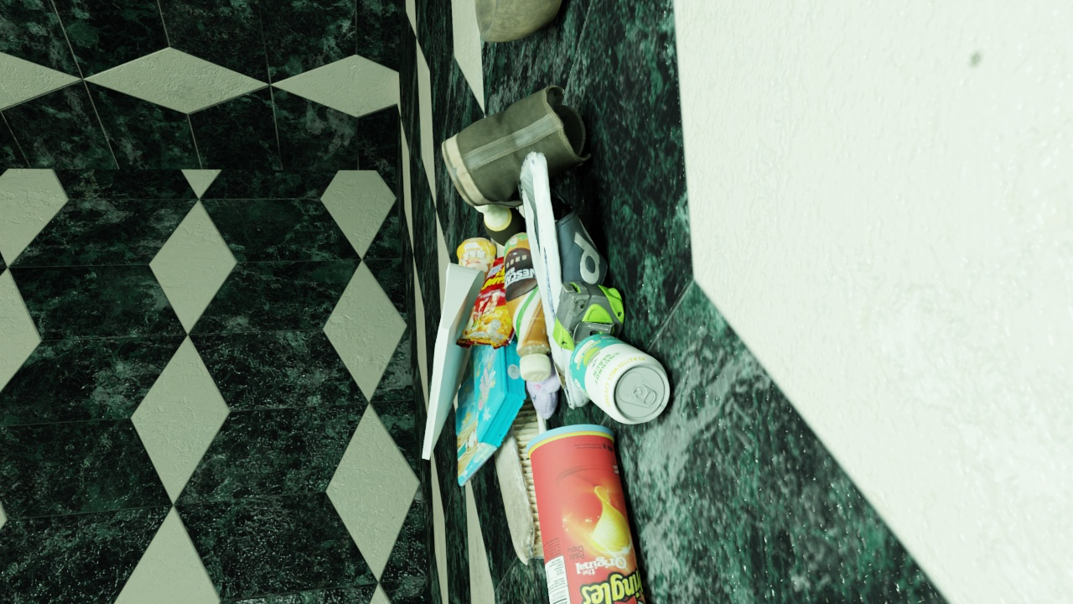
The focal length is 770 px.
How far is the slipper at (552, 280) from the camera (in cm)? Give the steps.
Opposite edges: (529, 153), (573, 408)
Actual size across the line of sight ≈ 24.2 cm
Apparent size = √((573 − 529)² + (408 − 153)²) = 259 px
Depth = focal length × actual size / apparent size = 770 × 24.2 / 259 = 71.9 cm
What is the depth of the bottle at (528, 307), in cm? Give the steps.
Opposite edges: (512, 236), (538, 382)
Actual size across the line of sight ≈ 16.2 cm
Apparent size = √((538 − 512)² + (382 − 236)²) = 148 px
Depth = focal length × actual size / apparent size = 770 × 16.2 / 148 = 84.3 cm
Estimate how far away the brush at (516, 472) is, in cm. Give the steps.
Opposite edges: (525, 400), (524, 564)
Actual size across the line of sight ≈ 20.4 cm
Apparent size = √((525 − 524)² + (564 − 400)²) = 164 px
Depth = focal length × actual size / apparent size = 770 × 20.4 / 164 = 95.8 cm
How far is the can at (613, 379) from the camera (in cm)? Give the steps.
Opposite edges: (572, 353), (666, 405)
Actual size across the line of sight ≈ 8.6 cm
Apparent size = √((666 − 572)² + (405 − 353)²) = 107 px
Depth = focal length × actual size / apparent size = 770 × 8.6 / 107 = 61.9 cm
